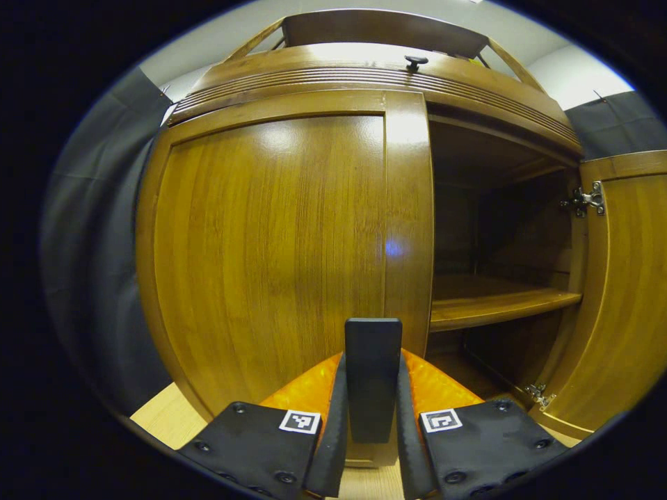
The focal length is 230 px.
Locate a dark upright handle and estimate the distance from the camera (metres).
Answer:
(372, 348), 0.115 metres

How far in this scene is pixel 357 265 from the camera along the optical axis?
15.7 centimetres

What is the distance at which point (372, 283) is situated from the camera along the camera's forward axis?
0.515 ft

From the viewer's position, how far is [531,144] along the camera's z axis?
0.517 ft

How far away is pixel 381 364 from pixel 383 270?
75 mm

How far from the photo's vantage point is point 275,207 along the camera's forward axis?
0.160m

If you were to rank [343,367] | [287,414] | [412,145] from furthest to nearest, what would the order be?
[412,145] > [343,367] > [287,414]

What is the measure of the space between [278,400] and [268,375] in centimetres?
10.1

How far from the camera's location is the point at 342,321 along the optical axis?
0.520ft

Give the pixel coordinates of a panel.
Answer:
[640,277]

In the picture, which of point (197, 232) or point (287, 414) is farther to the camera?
point (197, 232)

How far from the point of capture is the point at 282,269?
0.160 meters

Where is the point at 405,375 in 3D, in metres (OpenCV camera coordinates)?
(0.036, 0.078, 0.099)

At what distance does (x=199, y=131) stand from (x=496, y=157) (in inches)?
14.38

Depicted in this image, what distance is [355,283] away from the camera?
15.8 centimetres

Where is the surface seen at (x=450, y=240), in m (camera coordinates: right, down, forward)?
(0.289, -0.027, 0.498)

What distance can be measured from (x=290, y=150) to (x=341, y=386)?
181 millimetres

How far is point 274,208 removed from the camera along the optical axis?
0.160 metres

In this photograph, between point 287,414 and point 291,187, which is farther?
point 291,187
